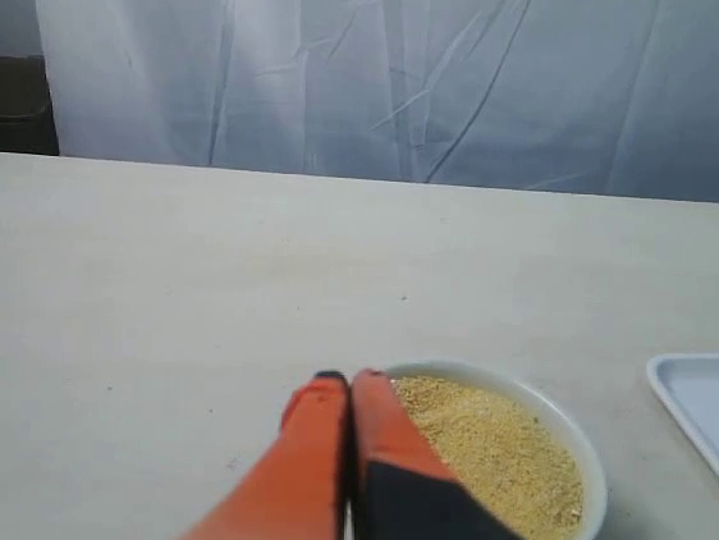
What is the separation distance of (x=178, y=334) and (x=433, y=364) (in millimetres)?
186

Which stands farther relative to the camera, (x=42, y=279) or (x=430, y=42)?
(x=430, y=42)

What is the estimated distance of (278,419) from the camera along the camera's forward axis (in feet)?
1.227

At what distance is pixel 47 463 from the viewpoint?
33.4 cm

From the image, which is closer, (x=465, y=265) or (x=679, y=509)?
(x=679, y=509)

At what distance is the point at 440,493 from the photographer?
7.8 cm

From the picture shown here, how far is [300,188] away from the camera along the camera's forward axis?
25.72 inches

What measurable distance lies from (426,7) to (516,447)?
0.578 m

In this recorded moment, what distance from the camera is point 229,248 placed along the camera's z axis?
0.537 meters

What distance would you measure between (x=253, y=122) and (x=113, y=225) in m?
0.284

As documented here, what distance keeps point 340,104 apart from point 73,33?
0.316m

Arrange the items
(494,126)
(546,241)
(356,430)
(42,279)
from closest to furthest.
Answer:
(356,430) → (42,279) → (546,241) → (494,126)

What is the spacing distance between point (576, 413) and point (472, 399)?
10.0 cm

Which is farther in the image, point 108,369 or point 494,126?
point 494,126

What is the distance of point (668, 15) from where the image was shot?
71.5 cm

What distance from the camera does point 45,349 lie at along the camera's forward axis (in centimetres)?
40.9

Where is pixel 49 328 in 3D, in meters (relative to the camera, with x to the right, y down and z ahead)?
(-0.211, 0.039, 0.428)

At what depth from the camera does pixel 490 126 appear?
79.5 centimetres

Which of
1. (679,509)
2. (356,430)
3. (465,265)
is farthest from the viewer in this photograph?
(465,265)

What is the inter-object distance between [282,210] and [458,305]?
20.9 cm

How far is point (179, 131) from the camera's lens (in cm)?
77.4

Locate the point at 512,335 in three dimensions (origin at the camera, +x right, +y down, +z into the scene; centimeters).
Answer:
(11.1, 4.8, 46.3)

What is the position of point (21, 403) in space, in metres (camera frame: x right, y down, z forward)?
(-0.196, 0.077, 0.367)
